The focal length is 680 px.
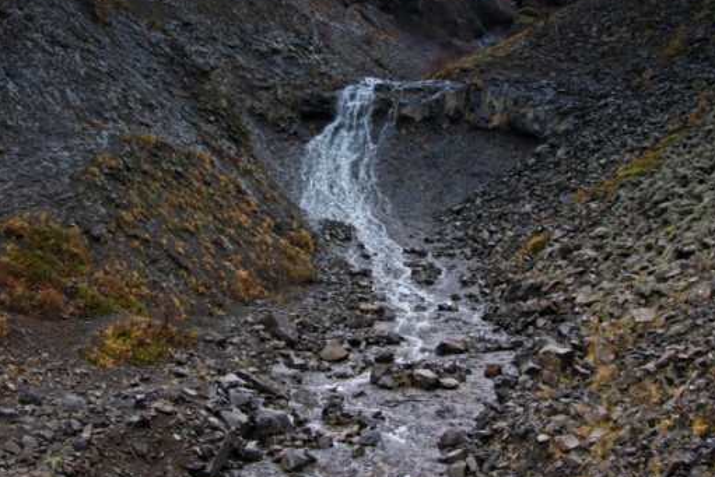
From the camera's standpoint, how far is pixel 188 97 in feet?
116

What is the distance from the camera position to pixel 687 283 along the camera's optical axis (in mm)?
16956

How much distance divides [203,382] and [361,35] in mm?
57446

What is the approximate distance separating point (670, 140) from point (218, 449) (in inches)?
1015

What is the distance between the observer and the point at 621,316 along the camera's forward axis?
17874 millimetres

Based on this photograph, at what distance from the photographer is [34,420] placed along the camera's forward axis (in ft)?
45.2

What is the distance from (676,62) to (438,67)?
24806 mm

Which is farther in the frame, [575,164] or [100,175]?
[575,164]

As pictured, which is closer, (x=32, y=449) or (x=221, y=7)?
(x=32, y=449)

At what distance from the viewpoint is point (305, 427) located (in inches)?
655

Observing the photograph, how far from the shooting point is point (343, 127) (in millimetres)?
47533

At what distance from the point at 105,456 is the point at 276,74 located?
130 feet

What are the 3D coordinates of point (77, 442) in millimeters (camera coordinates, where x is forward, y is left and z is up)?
(13331, 5453, -3974)

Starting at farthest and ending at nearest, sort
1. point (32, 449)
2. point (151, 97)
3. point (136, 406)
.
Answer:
point (151, 97)
point (136, 406)
point (32, 449)

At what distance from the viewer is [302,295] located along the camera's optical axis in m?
26.9

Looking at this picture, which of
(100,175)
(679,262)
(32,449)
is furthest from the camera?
(100,175)

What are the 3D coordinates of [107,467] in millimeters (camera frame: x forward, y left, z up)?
(13153, 4811, -4402)

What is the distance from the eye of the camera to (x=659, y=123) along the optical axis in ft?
113

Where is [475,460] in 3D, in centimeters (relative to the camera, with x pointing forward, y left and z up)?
(1443, -248, -469)

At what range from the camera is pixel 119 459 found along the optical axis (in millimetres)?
13495

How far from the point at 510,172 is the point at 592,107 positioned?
6.80 meters

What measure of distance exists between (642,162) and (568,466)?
21.0 m
